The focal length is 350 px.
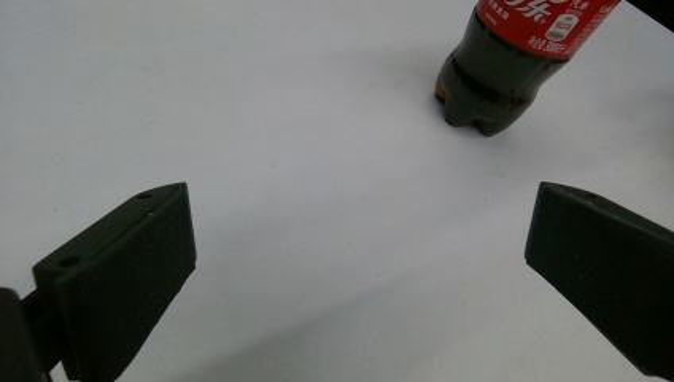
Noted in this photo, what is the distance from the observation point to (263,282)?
150 millimetres

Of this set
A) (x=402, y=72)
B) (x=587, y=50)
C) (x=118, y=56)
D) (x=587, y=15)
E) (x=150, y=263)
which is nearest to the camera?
(x=150, y=263)

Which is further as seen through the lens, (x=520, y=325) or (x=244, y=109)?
(x=244, y=109)

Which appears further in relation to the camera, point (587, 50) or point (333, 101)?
point (587, 50)

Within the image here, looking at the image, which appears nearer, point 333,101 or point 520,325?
point 520,325

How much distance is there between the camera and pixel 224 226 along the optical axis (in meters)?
0.160

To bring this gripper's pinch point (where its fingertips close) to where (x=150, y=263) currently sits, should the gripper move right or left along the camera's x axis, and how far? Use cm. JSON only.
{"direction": "left", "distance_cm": 4.9}

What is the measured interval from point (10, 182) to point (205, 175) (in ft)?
0.264

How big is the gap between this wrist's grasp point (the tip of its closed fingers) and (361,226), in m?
0.067

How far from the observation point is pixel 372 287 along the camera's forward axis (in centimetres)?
16.0

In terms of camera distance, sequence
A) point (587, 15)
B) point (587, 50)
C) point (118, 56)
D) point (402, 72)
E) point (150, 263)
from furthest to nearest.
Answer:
point (587, 50) > point (402, 72) > point (118, 56) > point (587, 15) > point (150, 263)

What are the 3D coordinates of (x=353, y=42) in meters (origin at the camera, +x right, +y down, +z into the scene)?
(0.013, -0.117, 0.269)

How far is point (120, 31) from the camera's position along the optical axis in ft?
0.720

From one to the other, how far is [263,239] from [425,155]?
0.375 feet

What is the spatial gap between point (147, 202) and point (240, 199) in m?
0.093

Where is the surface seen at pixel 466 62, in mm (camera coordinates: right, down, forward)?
(79, -78, 209)

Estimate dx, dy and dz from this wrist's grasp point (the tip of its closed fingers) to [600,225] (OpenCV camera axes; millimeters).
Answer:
(47, 5, -38)

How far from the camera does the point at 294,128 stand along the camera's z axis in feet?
0.674

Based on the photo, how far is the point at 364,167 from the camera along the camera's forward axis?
0.200 metres

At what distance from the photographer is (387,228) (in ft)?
0.590

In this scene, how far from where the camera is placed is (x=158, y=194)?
0.265 feet

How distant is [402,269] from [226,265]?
8.3cm

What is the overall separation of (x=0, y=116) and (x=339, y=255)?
17.7 cm

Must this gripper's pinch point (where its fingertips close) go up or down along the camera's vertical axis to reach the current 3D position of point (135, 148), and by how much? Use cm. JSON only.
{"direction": "up", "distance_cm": 2.3}

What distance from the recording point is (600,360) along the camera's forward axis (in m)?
0.164

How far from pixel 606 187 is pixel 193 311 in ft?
0.882

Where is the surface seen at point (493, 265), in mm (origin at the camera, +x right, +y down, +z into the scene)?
(82, 39, 181)
